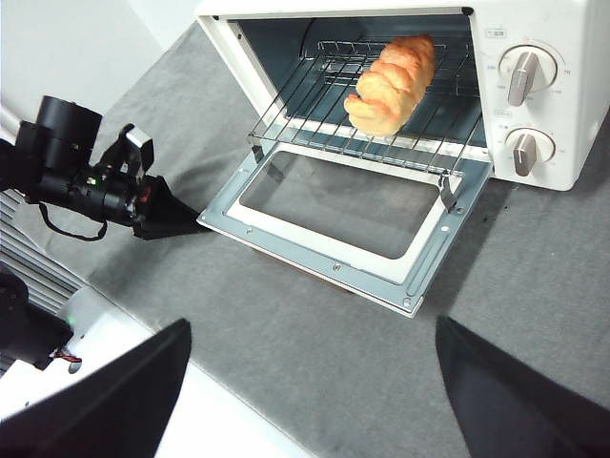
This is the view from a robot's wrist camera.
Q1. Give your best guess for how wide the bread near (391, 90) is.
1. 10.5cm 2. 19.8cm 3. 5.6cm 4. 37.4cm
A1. 3. 5.6cm

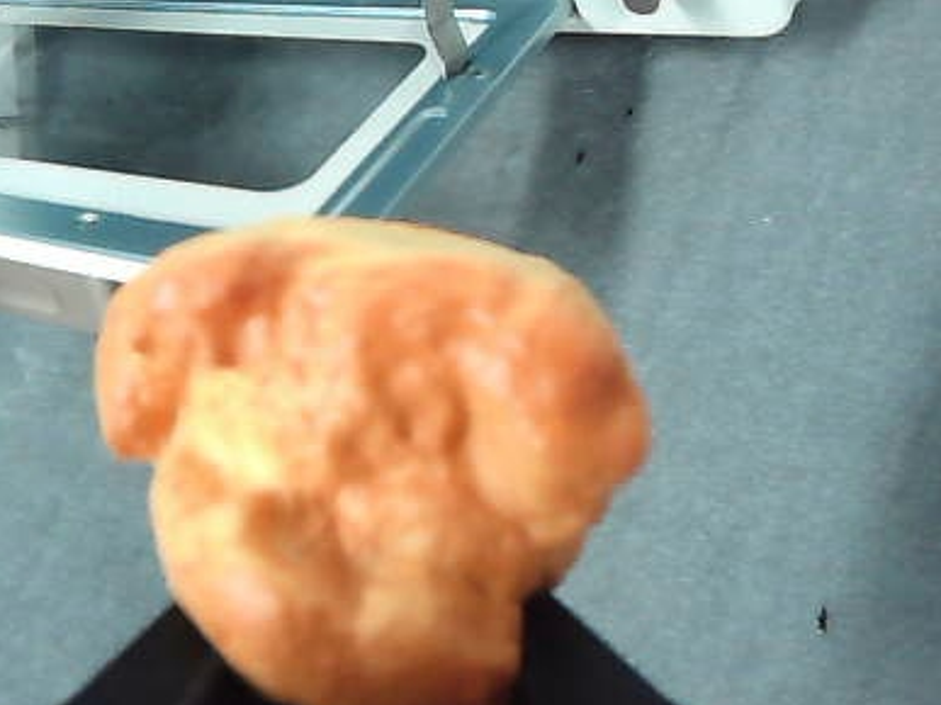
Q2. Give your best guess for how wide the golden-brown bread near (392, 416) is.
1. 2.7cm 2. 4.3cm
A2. 2. 4.3cm

